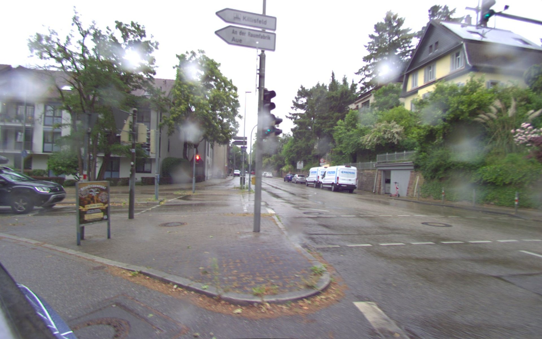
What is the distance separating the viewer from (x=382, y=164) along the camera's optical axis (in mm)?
28642

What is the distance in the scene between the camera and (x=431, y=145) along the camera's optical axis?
20.4 m

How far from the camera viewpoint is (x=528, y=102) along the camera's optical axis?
22.1 metres

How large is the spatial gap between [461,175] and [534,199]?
13.4 feet

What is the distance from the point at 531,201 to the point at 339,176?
14.2 meters

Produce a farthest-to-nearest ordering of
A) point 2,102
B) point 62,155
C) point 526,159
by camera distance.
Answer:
point 2,102 → point 62,155 → point 526,159

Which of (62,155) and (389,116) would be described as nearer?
(62,155)

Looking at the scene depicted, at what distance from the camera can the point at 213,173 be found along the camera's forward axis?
55.6 metres

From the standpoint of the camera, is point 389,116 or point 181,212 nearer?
point 181,212

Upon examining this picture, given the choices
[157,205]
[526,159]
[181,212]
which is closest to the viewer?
[181,212]

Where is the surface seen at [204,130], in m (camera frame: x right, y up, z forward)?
(-6.76, 4.06, 30.68)

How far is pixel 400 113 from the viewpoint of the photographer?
31076 millimetres

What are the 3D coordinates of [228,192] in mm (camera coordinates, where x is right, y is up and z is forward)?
(-3247, -2010, 24117)

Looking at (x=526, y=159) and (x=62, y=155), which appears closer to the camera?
(x=526, y=159)

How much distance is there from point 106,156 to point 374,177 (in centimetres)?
2597

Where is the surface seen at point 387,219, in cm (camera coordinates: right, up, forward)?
(402, -165, 935)

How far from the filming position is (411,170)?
881 inches

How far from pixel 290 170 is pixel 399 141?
3986 centimetres

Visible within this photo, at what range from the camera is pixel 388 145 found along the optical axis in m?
28.0

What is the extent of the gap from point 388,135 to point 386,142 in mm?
701

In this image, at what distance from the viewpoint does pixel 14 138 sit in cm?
2979

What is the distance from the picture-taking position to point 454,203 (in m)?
17.8

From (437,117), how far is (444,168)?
11.3 feet
